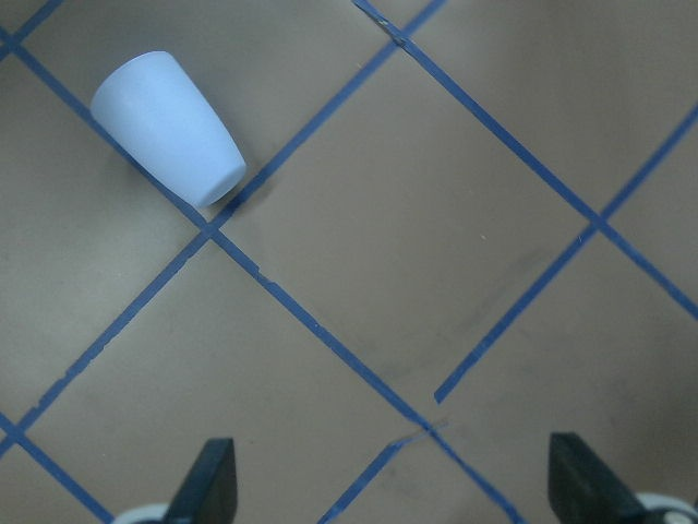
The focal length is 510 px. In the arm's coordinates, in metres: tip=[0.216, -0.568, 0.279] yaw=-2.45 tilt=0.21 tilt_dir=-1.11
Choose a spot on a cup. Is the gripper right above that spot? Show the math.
Cup: at (146, 104)
Going straight down, the gripper lands at: (353, 362)
Offset right in the picture ≈ -0.148 m
Offset up in the picture ≈ 0.194 m
Picture right, in the arm's axes = (cos(yaw), sin(yaw)) = (cos(-2.45), sin(-2.45)) = (-0.770, -0.638)
Picture up, in the arm's axes = (-sin(yaw), cos(yaw)) = (0.638, -0.770)
Move = offset right * picture right + offset up * picture up = -0.148 * (-0.770, -0.638) + 0.194 * (0.638, -0.770) = (0.238, -0.055) m
New position = tip + move = (0.216, -0.568) + (0.238, -0.055) = (0.454, -0.623) m
Length of the move = sqrt(0.238^2 + (-0.055)^2) = 0.244 m
Lined up (within 0.02 m)? 0.244 >= 0.02, so no
